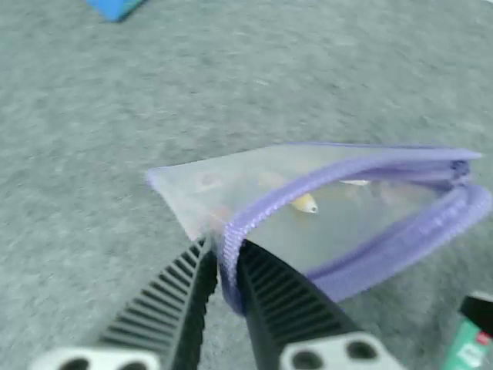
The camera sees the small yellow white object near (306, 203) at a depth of 28 centimeters.
